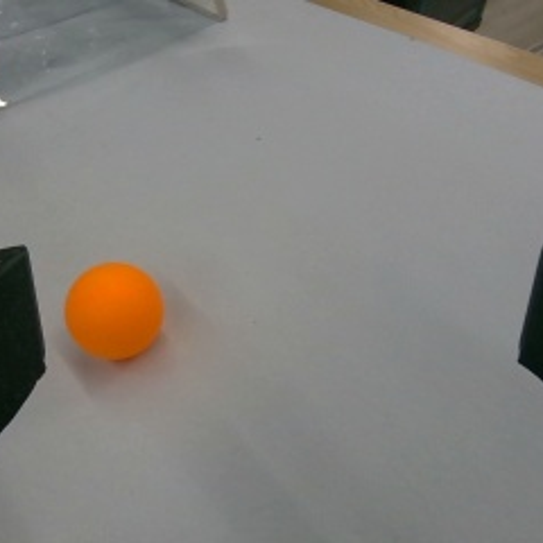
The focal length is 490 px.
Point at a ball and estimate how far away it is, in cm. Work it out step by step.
Location: (111, 308)
Edges: (64, 312), (164, 312)
Size in the image = 164 - 64 = 100 px
Real size ~ 4.0 cm
Depth = focal length * real size / size in the image = 490 * 4.0 / 100 = 19.6 cm
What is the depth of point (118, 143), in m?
0.318
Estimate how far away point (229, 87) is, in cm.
36.7
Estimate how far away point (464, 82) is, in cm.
37.1
